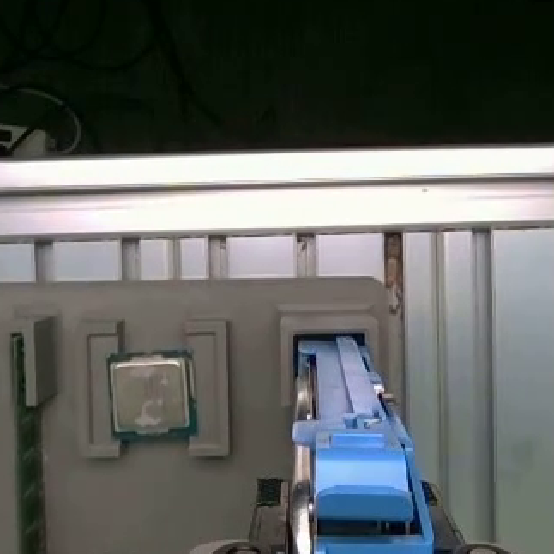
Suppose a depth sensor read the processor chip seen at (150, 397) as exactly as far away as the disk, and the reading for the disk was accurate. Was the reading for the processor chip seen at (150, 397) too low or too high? Too low.
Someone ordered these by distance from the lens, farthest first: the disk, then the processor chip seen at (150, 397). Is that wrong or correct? Wrong.
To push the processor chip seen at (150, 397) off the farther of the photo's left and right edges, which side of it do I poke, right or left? Left.
